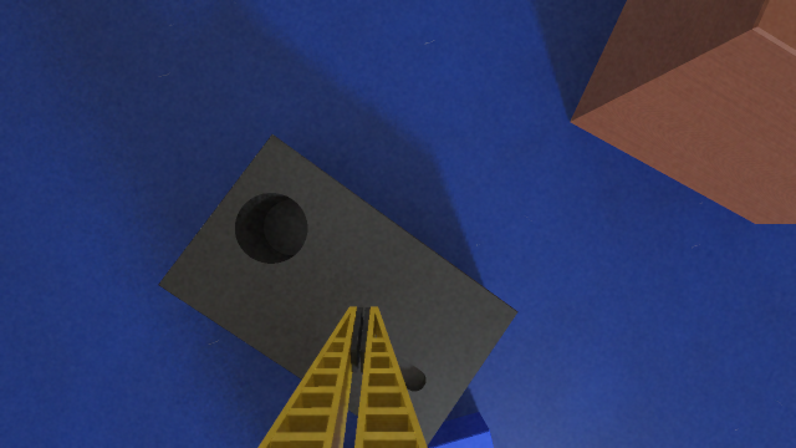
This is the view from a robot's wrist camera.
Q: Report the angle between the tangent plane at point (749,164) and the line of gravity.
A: ~0 degrees
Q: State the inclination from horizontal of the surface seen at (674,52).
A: ~90 degrees
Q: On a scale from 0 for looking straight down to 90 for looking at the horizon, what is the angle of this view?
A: ~5 degrees
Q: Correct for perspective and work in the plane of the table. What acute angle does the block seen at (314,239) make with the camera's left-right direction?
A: ~36 degrees
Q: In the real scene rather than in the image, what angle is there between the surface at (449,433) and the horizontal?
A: ~90 degrees
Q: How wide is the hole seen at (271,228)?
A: ~1.3 in
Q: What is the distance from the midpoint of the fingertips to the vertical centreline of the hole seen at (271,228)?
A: ~2.1 in
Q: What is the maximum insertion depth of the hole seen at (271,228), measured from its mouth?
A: ~1.5 in
